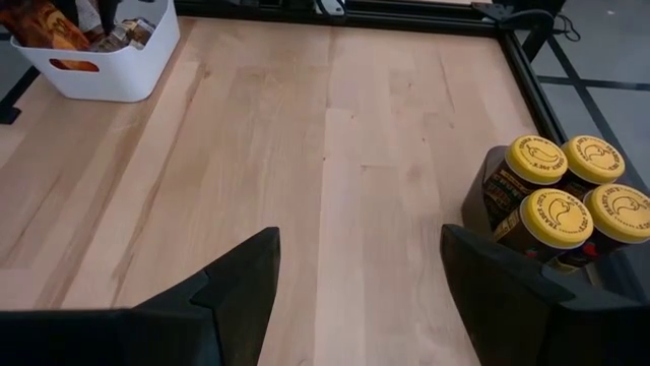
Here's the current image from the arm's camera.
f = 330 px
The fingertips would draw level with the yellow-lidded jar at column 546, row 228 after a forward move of 124 millimeters.
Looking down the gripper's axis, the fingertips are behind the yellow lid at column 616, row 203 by 142 millimeters.
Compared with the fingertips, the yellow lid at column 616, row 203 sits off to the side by 219 millimeters right.
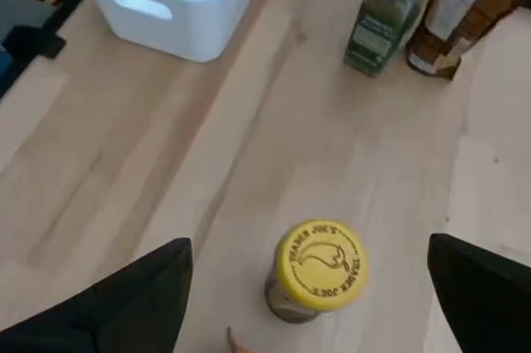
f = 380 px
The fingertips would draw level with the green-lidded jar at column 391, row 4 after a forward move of 250 millimeters.
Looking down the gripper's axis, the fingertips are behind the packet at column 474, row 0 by 256 millimeters.
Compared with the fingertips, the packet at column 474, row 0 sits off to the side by 161 millimeters right.
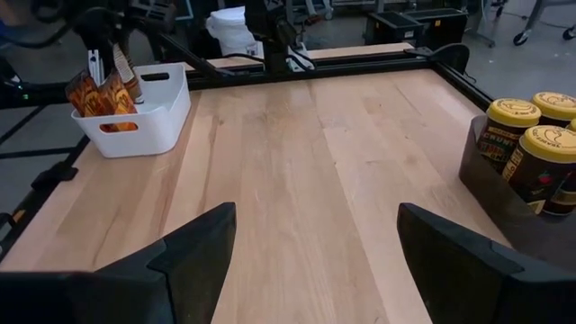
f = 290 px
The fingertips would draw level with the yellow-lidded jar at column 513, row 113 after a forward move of 220 millimeters.
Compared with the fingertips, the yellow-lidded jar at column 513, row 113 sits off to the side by 234 millimeters right.
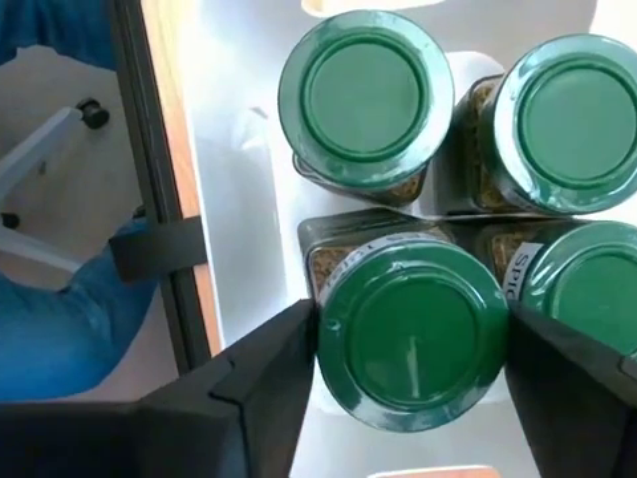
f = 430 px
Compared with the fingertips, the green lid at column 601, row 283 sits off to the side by 48 millimeters right.
